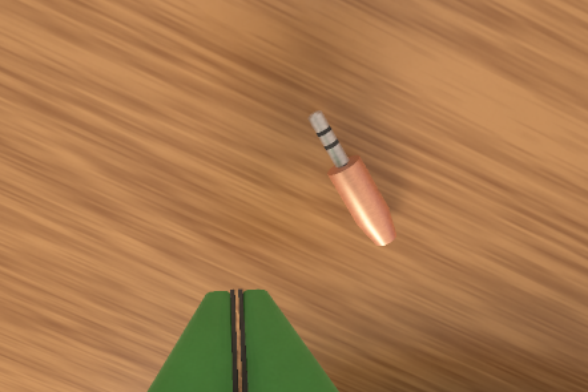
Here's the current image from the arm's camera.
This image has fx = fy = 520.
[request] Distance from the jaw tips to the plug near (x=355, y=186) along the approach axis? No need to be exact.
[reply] Approximately 1cm
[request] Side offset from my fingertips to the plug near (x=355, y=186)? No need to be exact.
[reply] 3cm to the right
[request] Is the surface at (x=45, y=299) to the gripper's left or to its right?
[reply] Left
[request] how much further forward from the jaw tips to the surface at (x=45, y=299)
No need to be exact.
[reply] Approximately 2cm
